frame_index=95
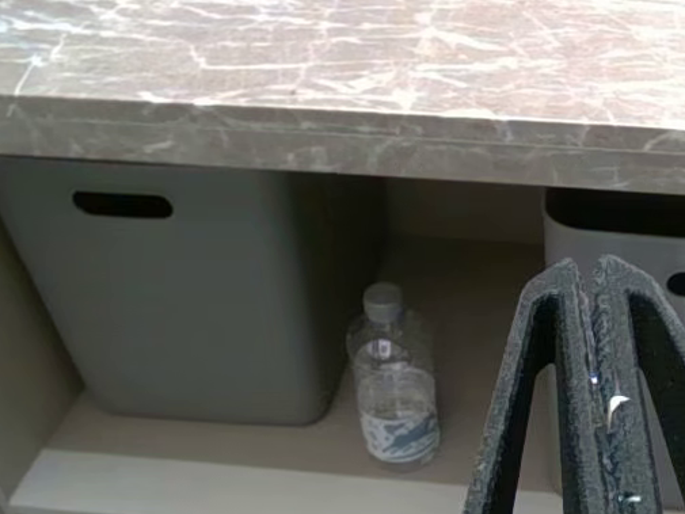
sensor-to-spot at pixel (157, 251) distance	73.2 centimetres.
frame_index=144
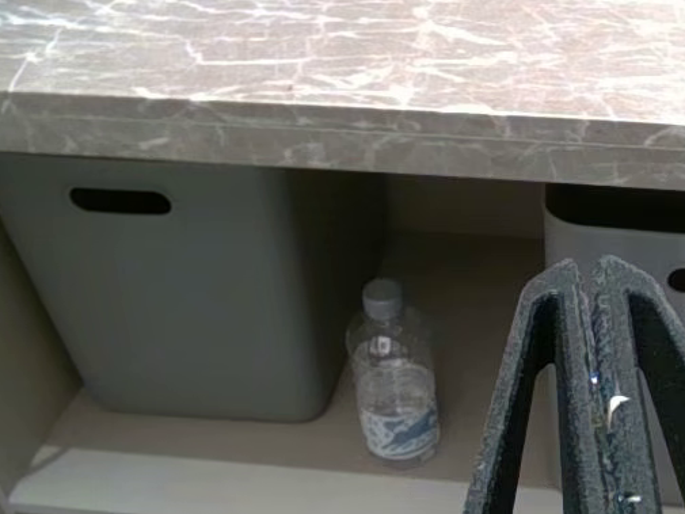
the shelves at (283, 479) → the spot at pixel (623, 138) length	51.0 centimetres.
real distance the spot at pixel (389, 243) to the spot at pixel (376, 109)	61.6 centimetres.
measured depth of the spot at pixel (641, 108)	40.6 centimetres.
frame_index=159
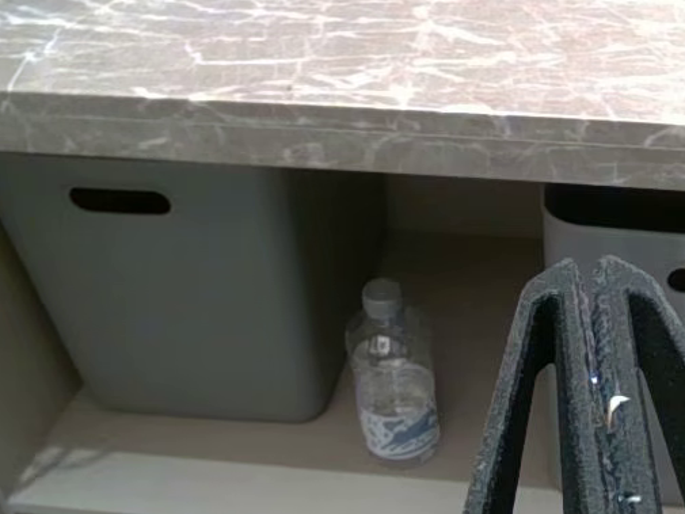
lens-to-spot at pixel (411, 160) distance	44.4 centimetres.
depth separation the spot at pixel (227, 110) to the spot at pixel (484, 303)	50.6 centimetres.
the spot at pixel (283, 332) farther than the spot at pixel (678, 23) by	27.5 centimetres.
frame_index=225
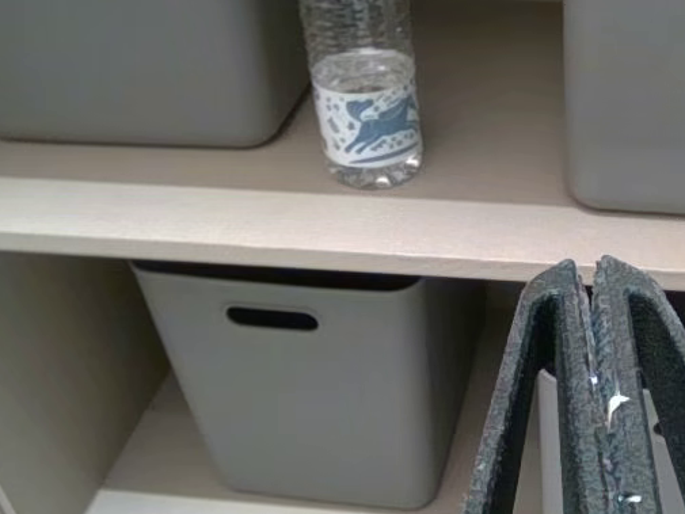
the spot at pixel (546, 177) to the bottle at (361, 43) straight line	15.9 centimetres.
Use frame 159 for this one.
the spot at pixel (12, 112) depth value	49.2 centimetres.
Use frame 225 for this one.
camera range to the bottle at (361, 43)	55.9 centimetres.
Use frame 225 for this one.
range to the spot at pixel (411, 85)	58.5 centimetres.
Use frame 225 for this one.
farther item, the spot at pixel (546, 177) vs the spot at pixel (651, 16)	The spot at pixel (546, 177).
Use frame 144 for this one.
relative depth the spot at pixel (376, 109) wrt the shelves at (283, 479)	-36.7 centimetres.
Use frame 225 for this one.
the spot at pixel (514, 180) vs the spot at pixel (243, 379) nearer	The spot at pixel (514, 180).
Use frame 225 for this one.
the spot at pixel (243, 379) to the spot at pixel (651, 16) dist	49.3 centimetres.
